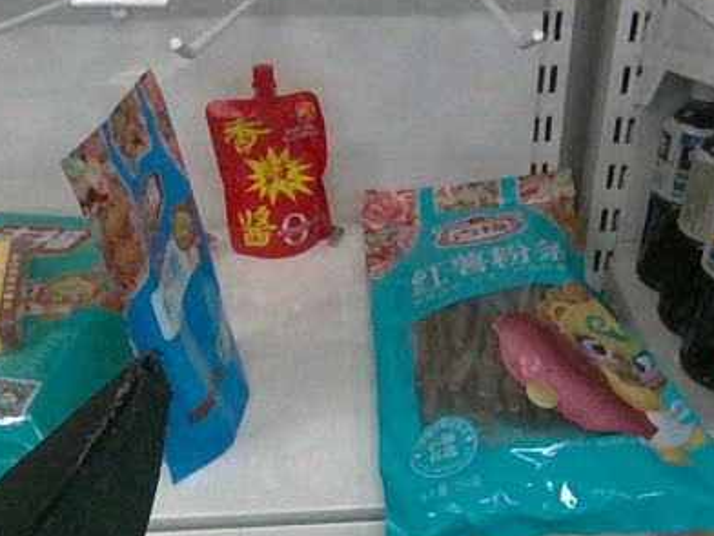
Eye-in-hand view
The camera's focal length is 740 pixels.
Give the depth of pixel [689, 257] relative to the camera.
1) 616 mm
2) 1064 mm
1

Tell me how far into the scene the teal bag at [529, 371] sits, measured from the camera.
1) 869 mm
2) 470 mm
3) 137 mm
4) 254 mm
2

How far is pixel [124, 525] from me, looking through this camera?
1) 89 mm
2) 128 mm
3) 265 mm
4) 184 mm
1

